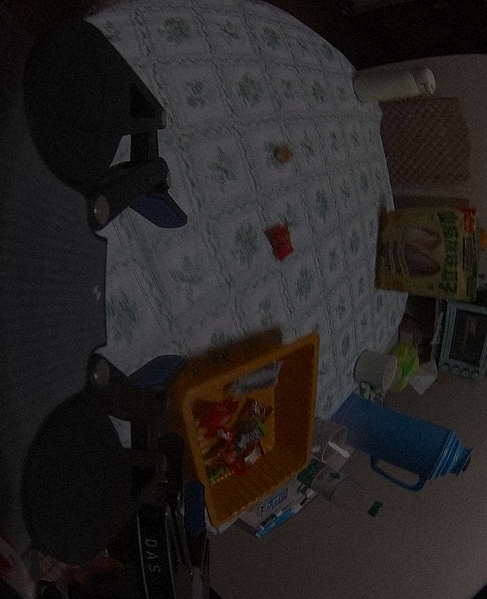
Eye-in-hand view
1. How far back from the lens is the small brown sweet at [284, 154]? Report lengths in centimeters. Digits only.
35.0
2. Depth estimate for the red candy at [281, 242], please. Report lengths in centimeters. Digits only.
36.8
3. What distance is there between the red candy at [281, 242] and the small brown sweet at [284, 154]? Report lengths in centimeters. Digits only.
12.4
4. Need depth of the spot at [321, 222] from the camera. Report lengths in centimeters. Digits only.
44.0
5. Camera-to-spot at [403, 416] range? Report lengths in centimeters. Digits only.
52.1
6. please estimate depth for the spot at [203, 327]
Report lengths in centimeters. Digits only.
32.5
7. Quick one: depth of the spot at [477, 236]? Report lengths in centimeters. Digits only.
41.2
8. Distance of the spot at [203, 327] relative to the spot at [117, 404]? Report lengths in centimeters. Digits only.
26.0
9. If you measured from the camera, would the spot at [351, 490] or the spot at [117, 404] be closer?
spot at [117, 404]
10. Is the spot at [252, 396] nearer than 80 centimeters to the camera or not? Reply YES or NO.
YES
